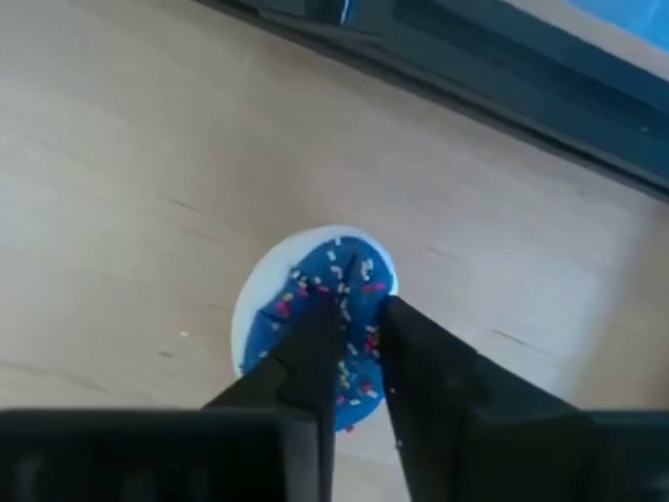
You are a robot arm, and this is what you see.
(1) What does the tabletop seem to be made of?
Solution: Light-colored wood
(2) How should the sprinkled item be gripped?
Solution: Gently, by its sides
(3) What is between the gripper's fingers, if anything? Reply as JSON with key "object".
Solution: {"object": "round item with blue top and colorful sprinkles"}
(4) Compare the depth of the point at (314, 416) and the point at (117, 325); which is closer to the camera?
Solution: the point at (314, 416)
